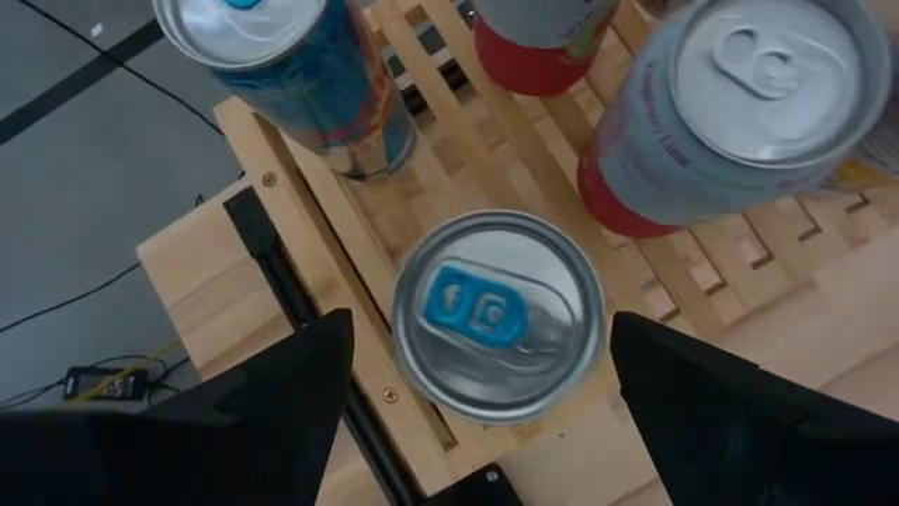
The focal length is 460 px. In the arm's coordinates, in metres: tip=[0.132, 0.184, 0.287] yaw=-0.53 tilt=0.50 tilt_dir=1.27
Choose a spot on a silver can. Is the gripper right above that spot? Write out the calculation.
Silver can: at (497, 311)
Going straight down, the gripper lands at: (494, 336)
Offset right in the picture ≈ 0.001 m
Offset up in the picture ≈ 0.005 m
Picture right, in the arm's axes = (cos(yaw), sin(yaw)) = (cos(-0.53), sin(-0.53)) = (0.863, -0.506)
Picture up, in the arm's axes = (-sin(yaw), cos(yaw)) = (0.506, 0.863)
Move = offset right · picture right + offset up · picture up = 0.001 · (0.863, -0.506) + 0.005 · (0.506, 0.863) = (0.003, 0.004) m
New position = tip + move = (0.132, 0.184) + (0.003, 0.004) = (0.135, 0.188) m
Length of the move = √(0.003² + 0.004²) = 0.005 m
Lined up (within 0.02 m)? 0.005 < 0.02, so yes
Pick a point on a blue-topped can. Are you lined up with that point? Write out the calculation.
Blue-topped can: at (288, 49)
Going straight down, the gripper lands at: (494, 336)
Offset right in the picture ≈ -0.054 m
Offset up in the picture ≈ 0.077 m
Picture right, in the arm's axes = (cos(yaw), sin(yaw)) = (cos(-0.53), sin(-0.53)) = (0.863, -0.506)
Picture up, in the arm's axes = (-sin(yaw), cos(yaw)) = (0.506, 0.863)
Move = offset right · picture right + offset up · picture up = -0.054 · (0.863, -0.506) + 0.077 · (0.506, 0.863) = (-0.008, 0.094) m
New position = tip + move = (0.132, 0.184) + (-0.008, 0.094) = (0.124, 0.278) m
Length of the move = √((-0.008)² + 0.094²) = 0.094 m
Lined up (within 0.02 m)? 0.094 ≥ 0.02, so no
